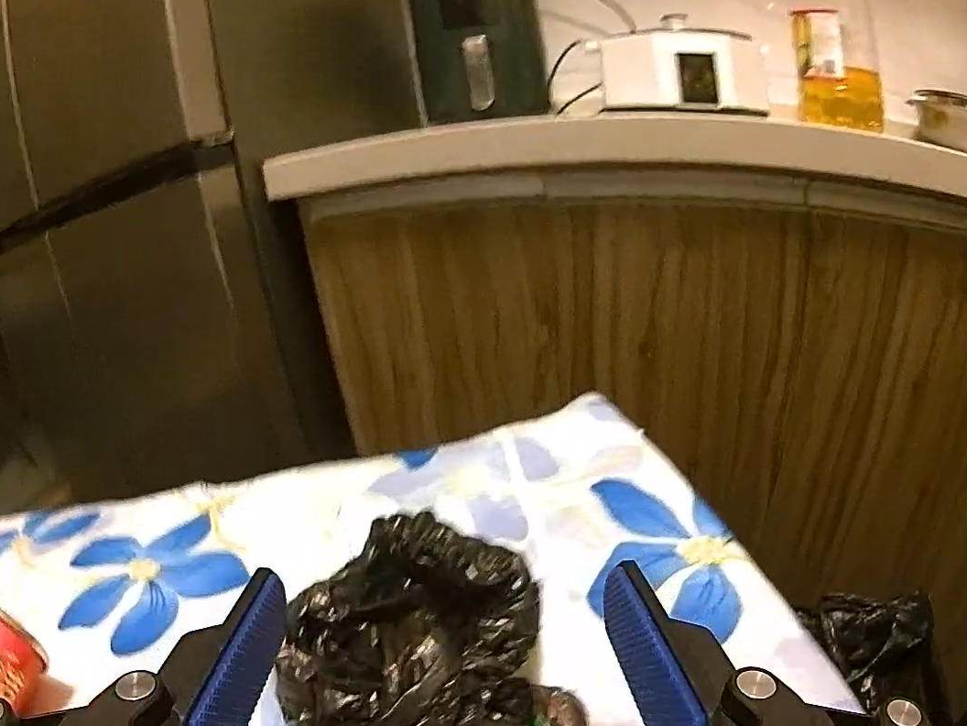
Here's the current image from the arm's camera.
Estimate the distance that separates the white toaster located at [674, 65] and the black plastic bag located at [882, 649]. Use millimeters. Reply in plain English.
Straight-line distance, the white toaster located at [674, 65] to the black plastic bag located at [882, 649]: 809 millimetres.

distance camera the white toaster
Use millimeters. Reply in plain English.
Measured from the camera, the white toaster is 601 millimetres away.

